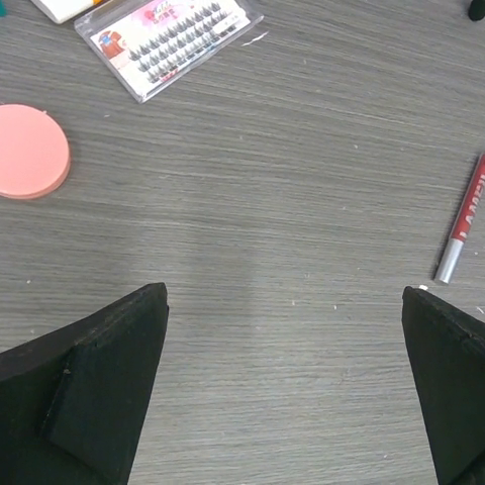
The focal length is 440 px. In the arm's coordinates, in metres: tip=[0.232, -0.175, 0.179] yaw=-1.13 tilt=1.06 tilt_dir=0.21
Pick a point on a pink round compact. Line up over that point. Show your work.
Pink round compact: pixel (15, 141)
Spot straight below the gripper: (194, 302)
Gap right in the image: about -0.111 m
Gap up in the image: about 0.092 m
Image right, in the arm's axes = (cos(yaw), sin(yaw)) = (cos(-1.13), sin(-1.13)) = (0.427, -0.904)
Image up, in the arm's axes = (-sin(yaw), cos(yaw)) = (0.904, 0.427)
Move = gap right * image right + gap up * image up = -0.111 * (0.427, -0.904) + 0.092 * (0.904, 0.427) = (0.036, 0.140) m
New position = tip + move = (0.232, -0.175) + (0.036, 0.140) = (0.268, -0.035) m
Length of the move = sqrt(0.036^2 + 0.140^2) = 0.145 m
Already lined up (within 0.02 m)? 0.145 >= 0.02, so no
